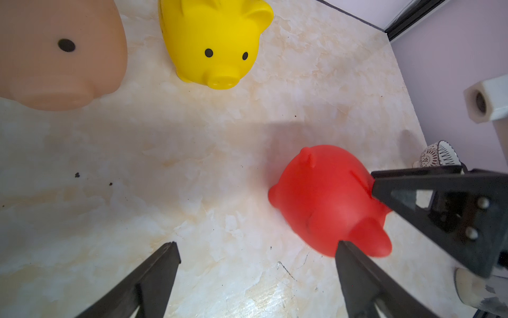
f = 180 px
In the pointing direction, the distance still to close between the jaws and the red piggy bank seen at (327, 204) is 58 millimeters.
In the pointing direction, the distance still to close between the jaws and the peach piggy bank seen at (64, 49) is 60 millimeters.
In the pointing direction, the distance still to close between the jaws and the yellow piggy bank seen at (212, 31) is 116 millimeters.
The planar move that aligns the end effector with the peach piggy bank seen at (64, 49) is 116 millimeters left and 92 millimeters up.
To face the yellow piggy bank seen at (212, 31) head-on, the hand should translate 37 millimeters left and 106 millimeters up.
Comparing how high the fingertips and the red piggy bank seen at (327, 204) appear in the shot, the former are lower.
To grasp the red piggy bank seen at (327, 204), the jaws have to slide right.
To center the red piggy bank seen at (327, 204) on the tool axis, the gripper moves 63 millimeters right and 21 millimeters down.
